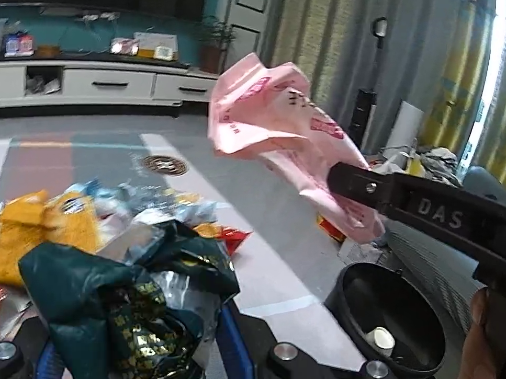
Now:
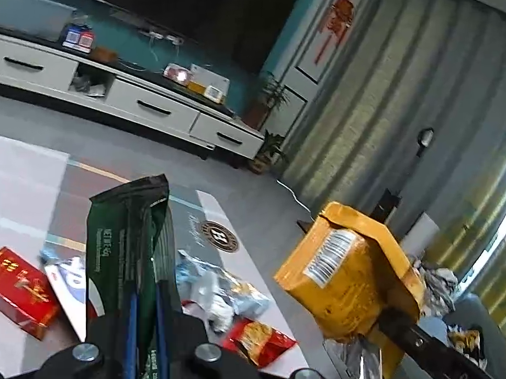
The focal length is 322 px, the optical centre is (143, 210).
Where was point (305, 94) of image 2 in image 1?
[255, 25]
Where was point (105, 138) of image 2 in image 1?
[72, 126]
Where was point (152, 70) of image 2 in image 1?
[98, 51]
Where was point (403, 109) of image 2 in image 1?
[353, 9]
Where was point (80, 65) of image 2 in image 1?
[29, 68]
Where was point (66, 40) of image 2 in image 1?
[7, 50]
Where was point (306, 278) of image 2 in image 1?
moved
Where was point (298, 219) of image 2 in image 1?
hidden
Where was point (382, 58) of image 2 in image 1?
out of view
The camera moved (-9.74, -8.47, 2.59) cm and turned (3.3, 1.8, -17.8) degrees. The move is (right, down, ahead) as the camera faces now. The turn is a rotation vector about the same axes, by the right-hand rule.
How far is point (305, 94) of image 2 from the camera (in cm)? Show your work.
Match in image 1: (255, 25)
Lens distortion: too large to triangulate
Depth by eye ≈ 240.3 cm
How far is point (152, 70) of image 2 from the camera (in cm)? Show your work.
Match in image 1: (98, 51)
Lens distortion: too large to triangulate
Depth by eye ≈ 205.4 cm
